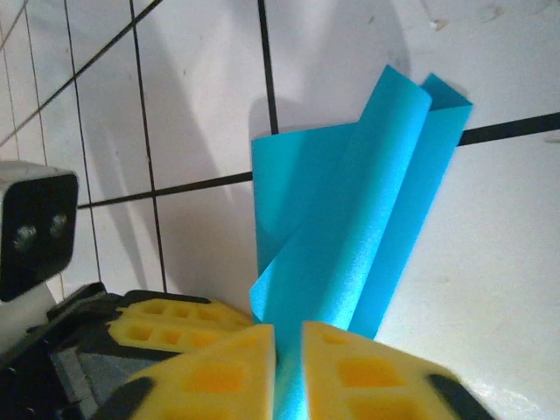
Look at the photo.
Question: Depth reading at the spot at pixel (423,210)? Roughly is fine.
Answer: 99 mm

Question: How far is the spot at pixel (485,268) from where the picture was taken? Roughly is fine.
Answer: 92 mm

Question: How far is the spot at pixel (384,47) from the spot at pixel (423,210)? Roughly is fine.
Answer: 51 mm

